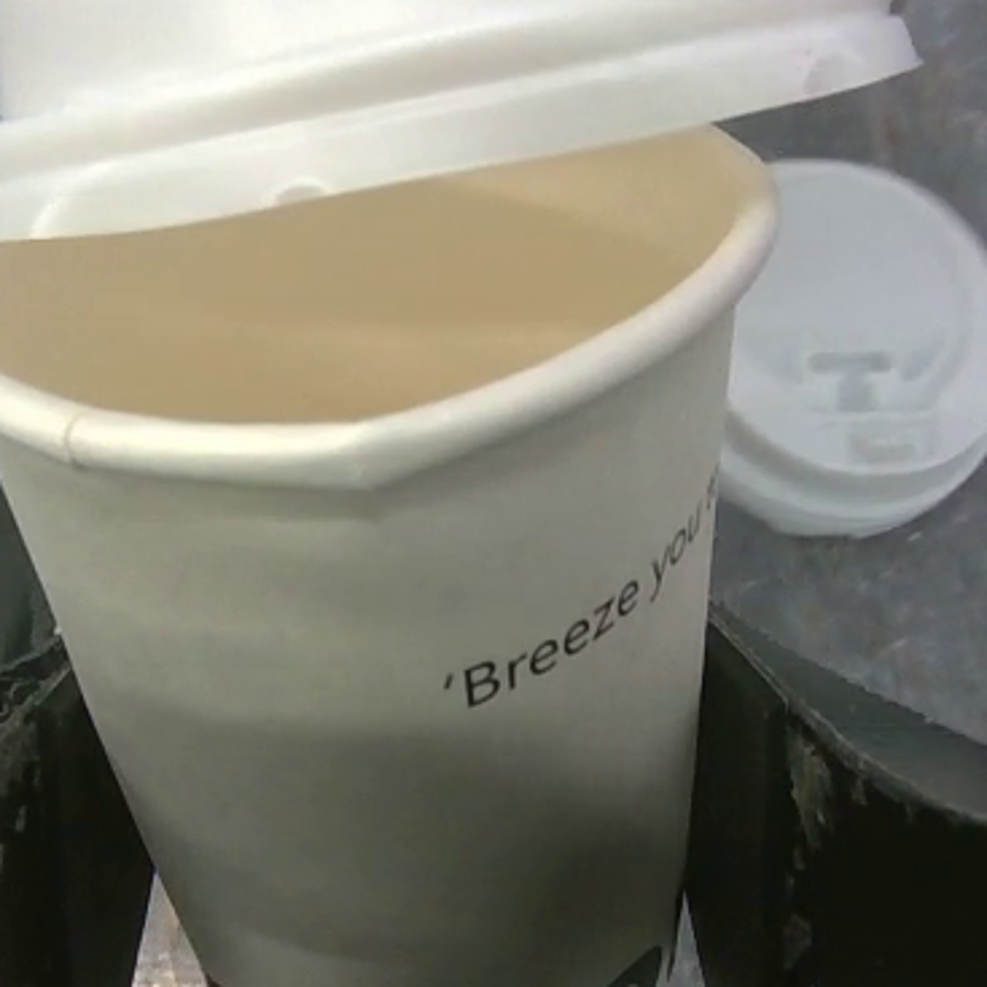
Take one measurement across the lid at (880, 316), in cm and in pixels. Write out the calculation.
True size ~ 8.5 cm
Endpoints: (856, 533), (896, 177)
Apparent size = sqrt((896 - 856)**2 + (533 - 177)**2) = 358 px
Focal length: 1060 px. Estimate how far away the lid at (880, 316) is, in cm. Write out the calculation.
Depth = focal length * true size / apparent size = 1060 * 8.5 / 358 = 25.2 cm
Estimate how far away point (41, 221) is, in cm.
7.5
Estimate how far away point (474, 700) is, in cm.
7.4
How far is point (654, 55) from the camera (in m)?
0.07
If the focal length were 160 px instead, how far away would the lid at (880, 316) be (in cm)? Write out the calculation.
Depth = focal length * true size / apparent size = 160 * 8.5 / 358 = 3.8 cm
